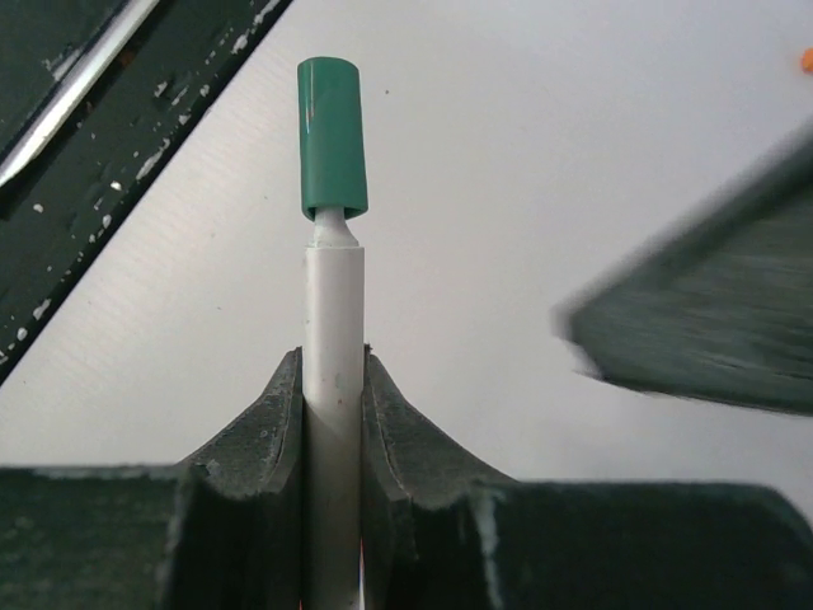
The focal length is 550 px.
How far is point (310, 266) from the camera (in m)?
0.104
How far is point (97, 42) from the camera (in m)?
0.269
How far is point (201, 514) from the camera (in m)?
0.038
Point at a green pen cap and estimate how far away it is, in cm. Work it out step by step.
Position in the image: (332, 139)
Opposite edges: (327, 58), (334, 208)
Size in pixels = sqrt((334 - 327)^2 + (208 - 58)^2) = 150 px
Real size: about 2.8 cm
Depth = focal length * real size / size in pixels = 550 * 2.8 / 150 = 10.3 cm
